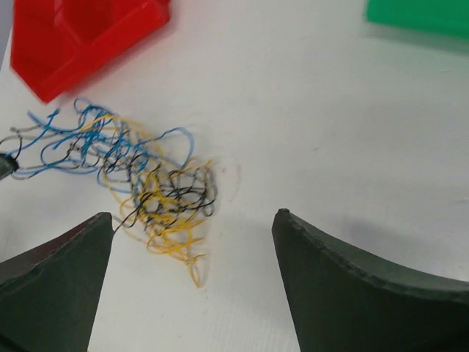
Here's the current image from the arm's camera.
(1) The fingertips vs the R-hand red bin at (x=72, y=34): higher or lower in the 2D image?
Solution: Lower.
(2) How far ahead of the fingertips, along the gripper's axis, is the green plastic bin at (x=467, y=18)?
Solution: 4.2 inches.
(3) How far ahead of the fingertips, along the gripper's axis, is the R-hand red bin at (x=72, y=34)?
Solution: 11.7 inches.
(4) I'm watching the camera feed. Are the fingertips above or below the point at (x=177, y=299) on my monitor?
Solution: Above.
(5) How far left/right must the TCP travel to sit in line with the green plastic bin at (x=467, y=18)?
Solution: Right 6.3 inches.
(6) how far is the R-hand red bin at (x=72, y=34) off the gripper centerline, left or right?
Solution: Left 5.8 inches.
